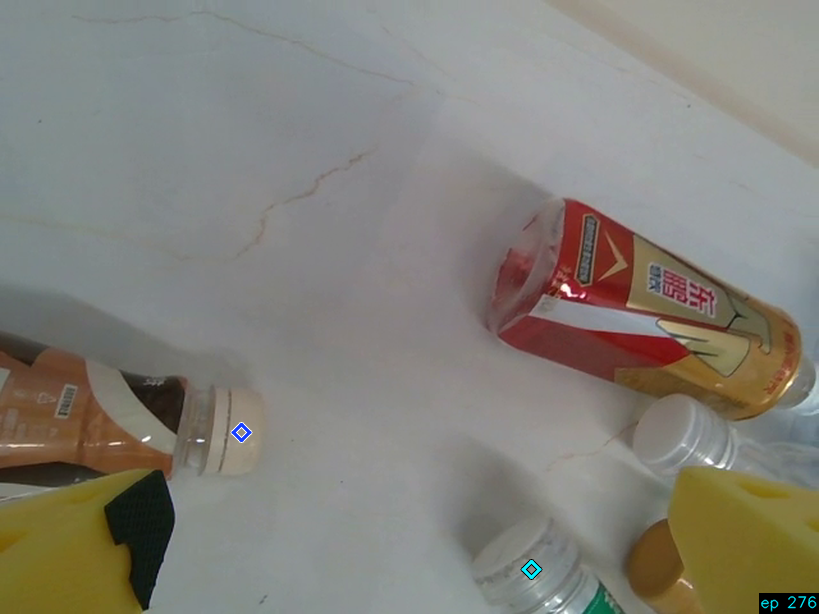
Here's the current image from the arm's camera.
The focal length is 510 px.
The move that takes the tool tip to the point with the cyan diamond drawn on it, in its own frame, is 4 cm right, 9 cm down and 5 cm forward.
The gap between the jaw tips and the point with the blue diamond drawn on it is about 10 cm.
